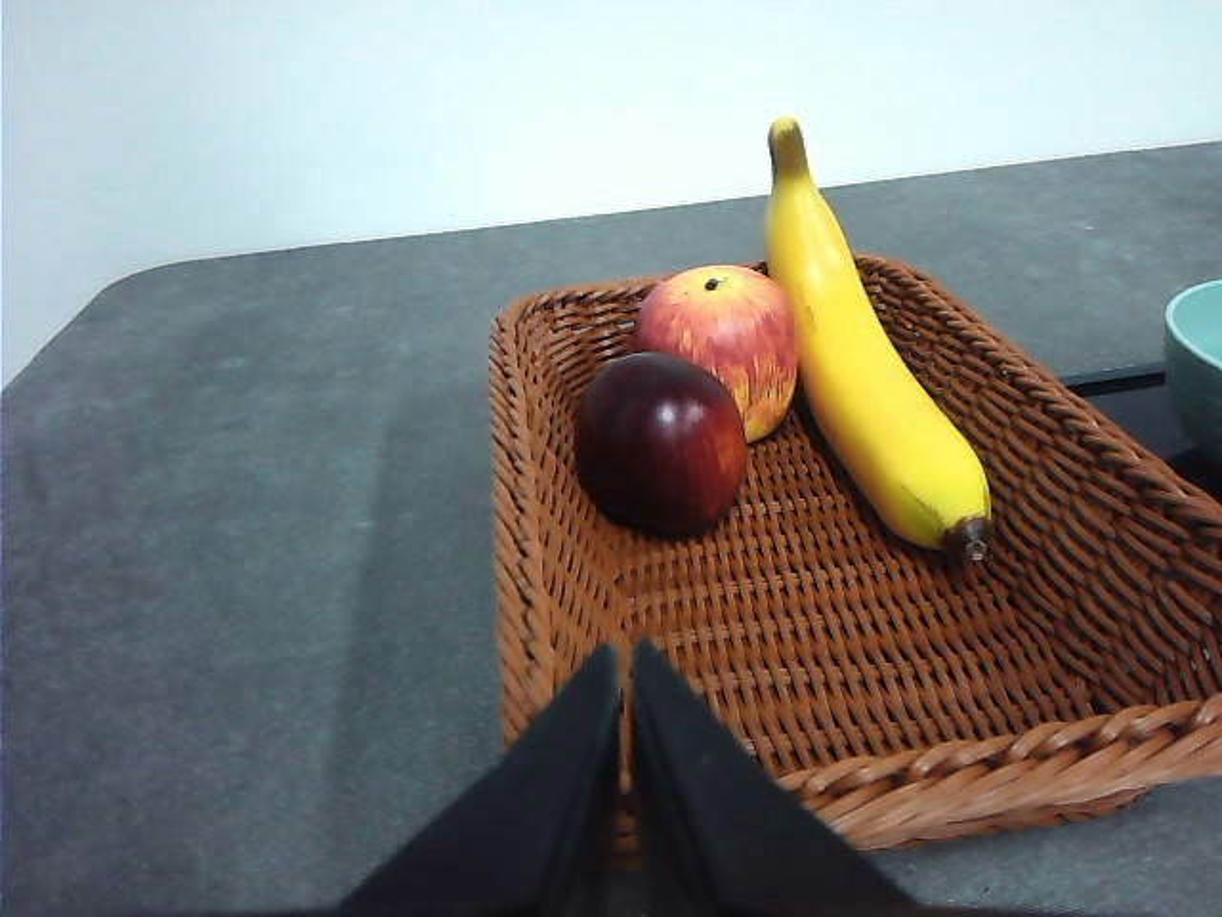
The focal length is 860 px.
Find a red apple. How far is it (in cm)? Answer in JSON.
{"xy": [722, 316], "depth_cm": 34.1}
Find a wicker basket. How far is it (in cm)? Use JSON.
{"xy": [930, 698], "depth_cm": 25.9}
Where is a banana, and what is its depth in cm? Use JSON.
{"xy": [913, 467], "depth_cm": 29.3}
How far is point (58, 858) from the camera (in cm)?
24.0
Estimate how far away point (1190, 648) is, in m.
0.228
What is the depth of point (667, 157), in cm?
68.7
